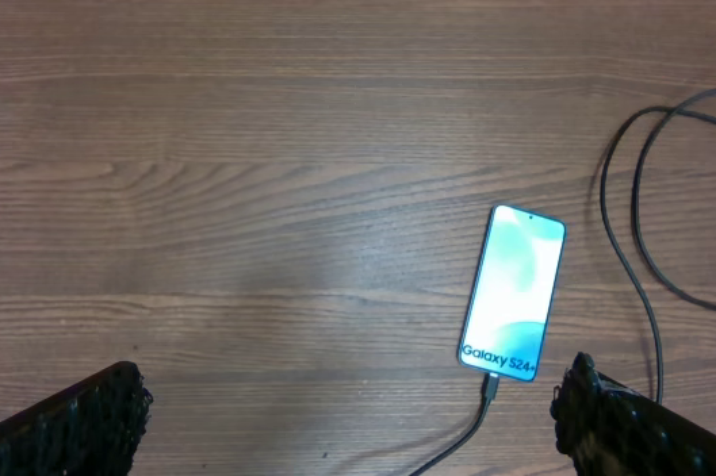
the phone at (523, 252) width (real):
3 in.
the phone at (523, 252) max extent:
6 in.
